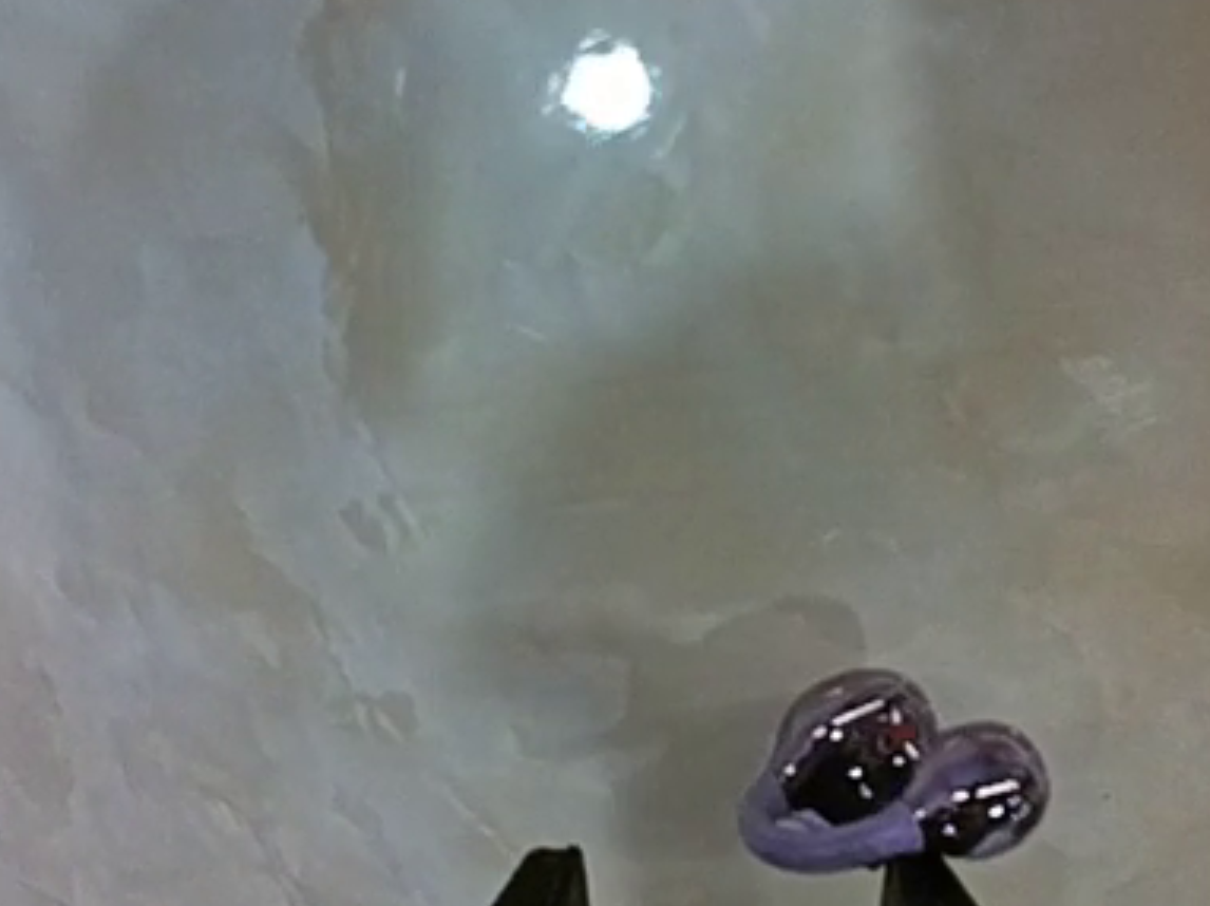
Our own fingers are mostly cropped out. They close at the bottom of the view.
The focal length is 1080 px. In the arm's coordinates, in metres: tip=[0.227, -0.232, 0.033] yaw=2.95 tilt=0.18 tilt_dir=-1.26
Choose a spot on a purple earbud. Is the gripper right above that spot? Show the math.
Purple earbud: pixel (869, 784)
Where the gripper would land: (758, 708)
Offset right in the picture ≈ 0.012 m
Offset up in the picture ≈ 0.012 m (as if seen from straight overhead; perspective puts the point's pixel below the landing spot)
Picture right, in the arm's axes = (cos(yaw), sin(yaw)) = (cos(2.95), sin(2.95)) = (-0.982, 0.190)
Picture up, in the arm's axes = (-sin(yaw), cos(yaw)) = (-0.190, -0.982)
Move = offset right × picture right + offset up × picture up = 0.012 × (-0.982, 0.190) + 0.012 × (-0.190, -0.982) = (-0.014, -0.010) m
Goal = tip + move = (0.227, -0.232) + (-0.014, -0.010) = (0.213, -0.242) m
Length of the move = √((-0.014)² + (-0.010)²) = 0.017 m
Lined up (within 0.02 m)? 0.017 < 0.02, so yes
